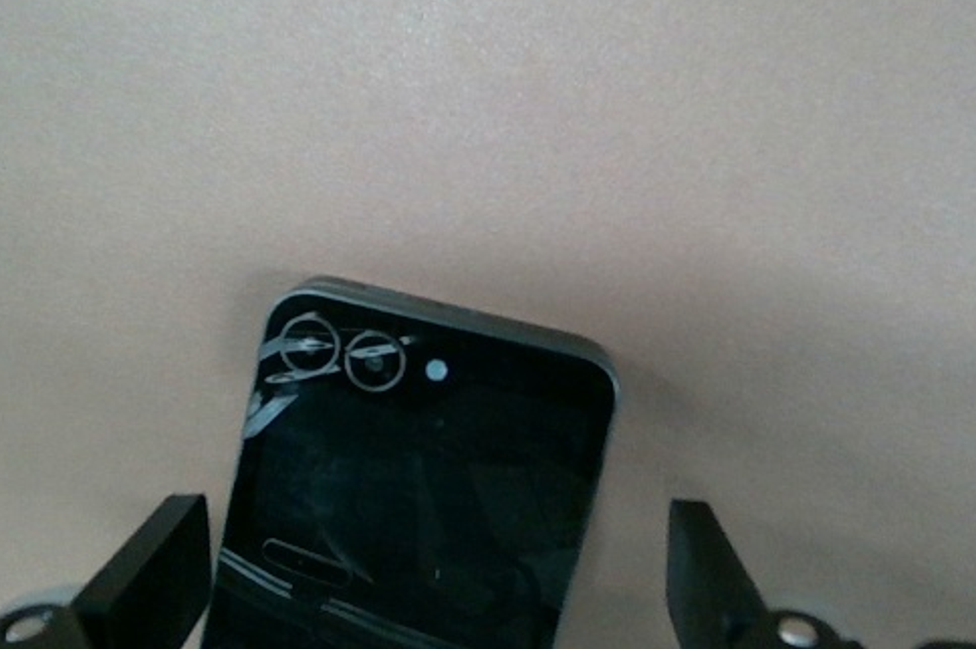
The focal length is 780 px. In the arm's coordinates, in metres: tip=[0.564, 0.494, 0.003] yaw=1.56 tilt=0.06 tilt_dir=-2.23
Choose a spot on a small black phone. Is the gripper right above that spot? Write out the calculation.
Small black phone: pixel (410, 502)
Spot straight below the gripper: (445, 518)
Gap right in the image ≈ -0.007 m
Gap up in the image ≈ 0.007 m
Image right, in the arm's axes = (cos(yaw), sin(yaw)) = (cos(1.56), sin(1.56)) = (0.011, 1.000)
Image up, in the arm's axes = (-sin(yaw), cos(yaw)) = (-1.000, 0.011)
Move = gap right · image right + gap up · image up = -0.007 · (0.011, 1.000) + 0.007 · (-1.000, 0.011) = (-0.007, -0.007) m
New position = tip + move = (0.564, 0.494) + (-0.007, -0.007) = (0.557, 0.487) m
Length of the move = √((-0.007)² + (-0.007)²) = 0.010 m
Lined up (within 0.02 m)? 0.010 < 0.02, so yes
